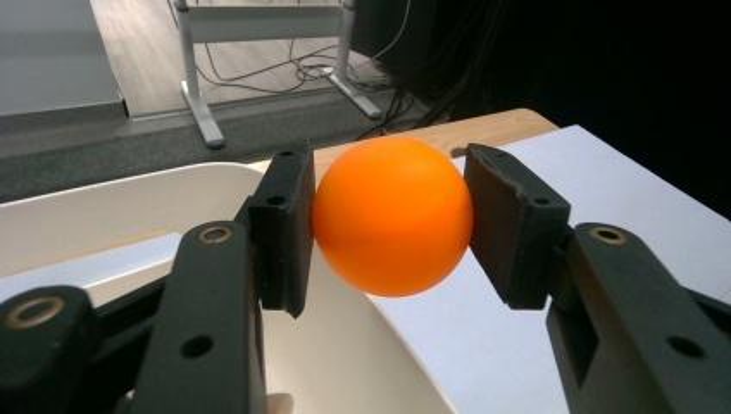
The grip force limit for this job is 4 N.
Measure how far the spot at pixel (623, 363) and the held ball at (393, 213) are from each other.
About 53 mm
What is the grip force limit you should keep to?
4 N
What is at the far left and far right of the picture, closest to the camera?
Your black gripper fingers
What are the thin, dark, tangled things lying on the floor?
They are cables.
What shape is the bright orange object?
Round, like a sphere
